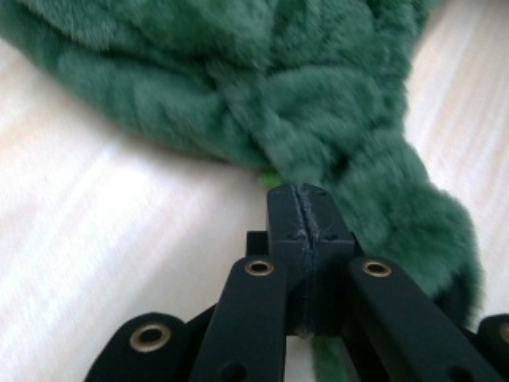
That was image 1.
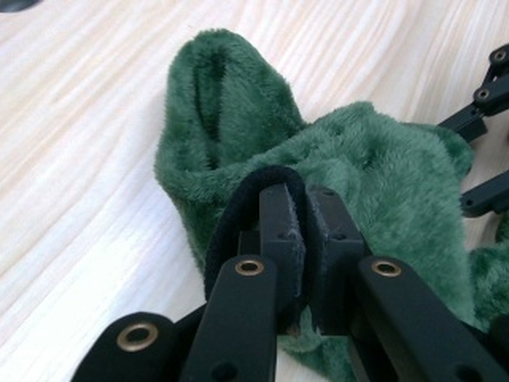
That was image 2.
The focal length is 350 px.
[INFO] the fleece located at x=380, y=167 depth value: 13 cm
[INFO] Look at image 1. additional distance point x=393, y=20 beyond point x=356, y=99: 3 cm
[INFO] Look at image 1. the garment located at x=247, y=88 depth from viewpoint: 13 cm
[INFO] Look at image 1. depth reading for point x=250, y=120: 13 cm
